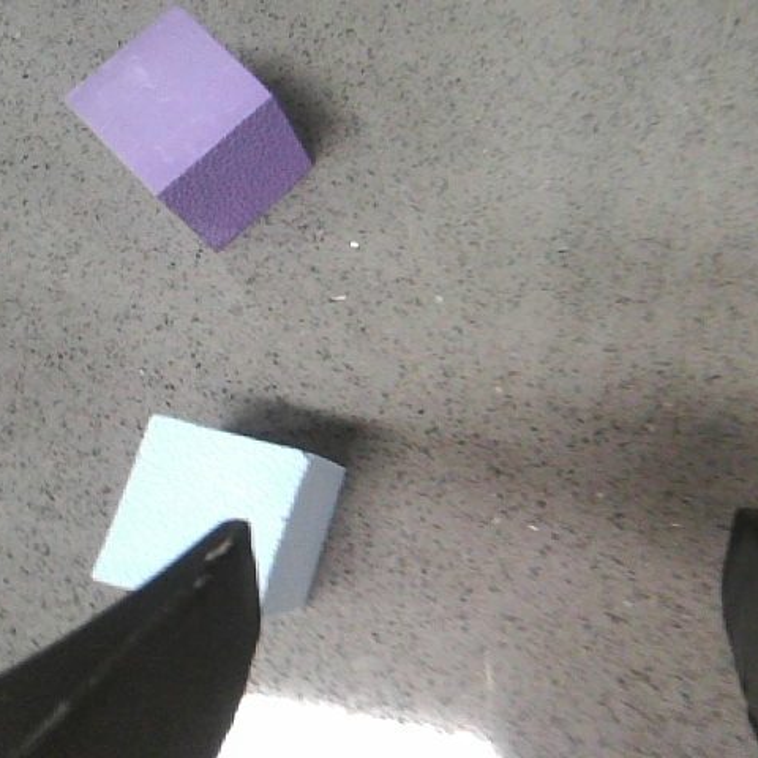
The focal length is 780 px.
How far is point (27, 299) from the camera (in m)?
0.352
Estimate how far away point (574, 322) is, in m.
0.344
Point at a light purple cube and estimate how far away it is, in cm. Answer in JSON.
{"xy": [188, 119], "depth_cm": 30.2}
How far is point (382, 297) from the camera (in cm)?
34.9
